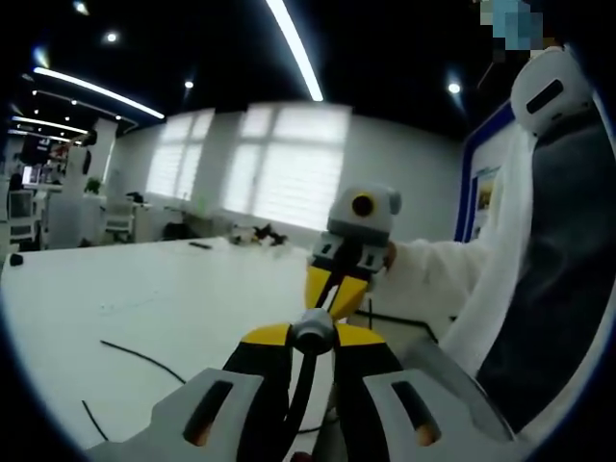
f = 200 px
**Can you tell if the spot at (239, 328) is closer to the camera than the spot at (176, 153)?**
Yep.

**Depth estimate for the spot at (312, 127), please. (in centimeters)**
Around 247 centimeters.

**Tell me how far into the scene the spot at (294, 195) sits, measured from the camera. (in centimeters)**
Around 257 centimeters.

